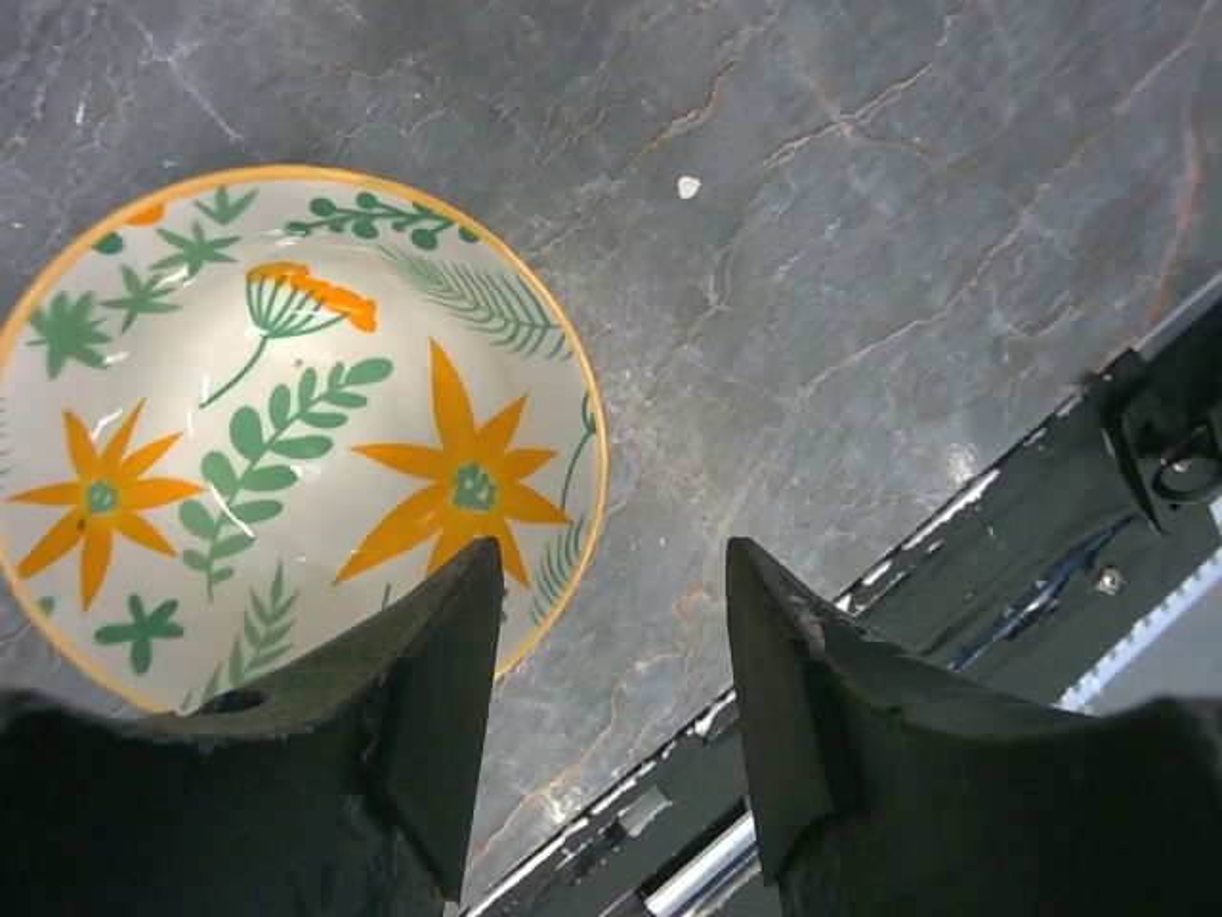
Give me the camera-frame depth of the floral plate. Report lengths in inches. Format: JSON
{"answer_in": 7.4}
